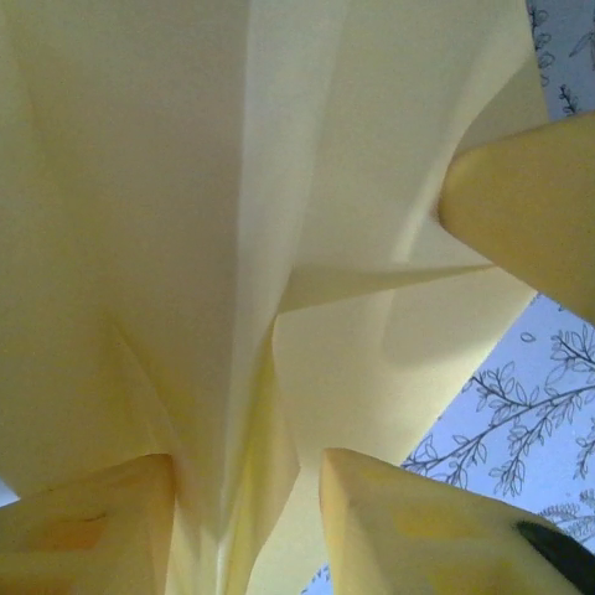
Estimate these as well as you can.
gap fingertips the paper plane at (149, 223)	0.051 metres
